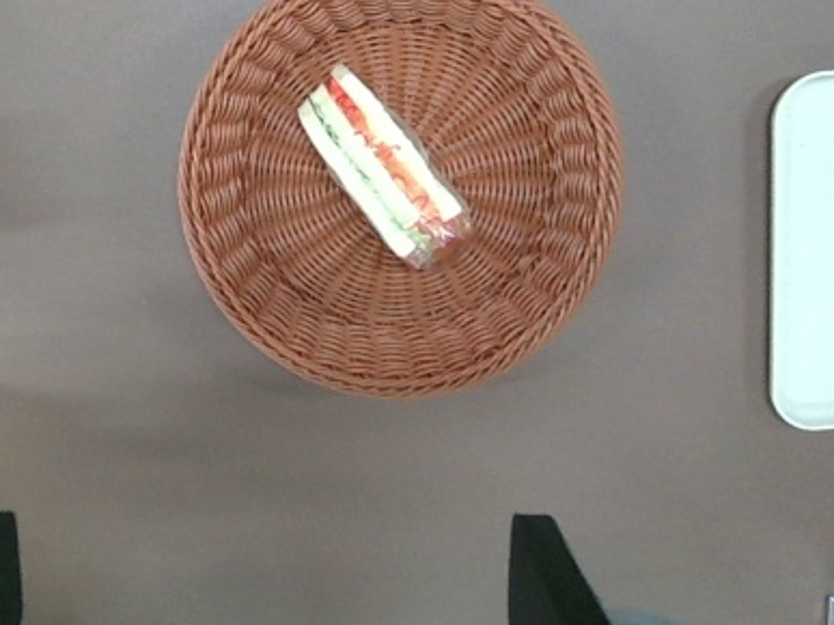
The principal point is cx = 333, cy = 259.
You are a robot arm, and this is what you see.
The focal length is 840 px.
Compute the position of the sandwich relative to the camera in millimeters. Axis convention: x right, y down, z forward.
30, -55, 510
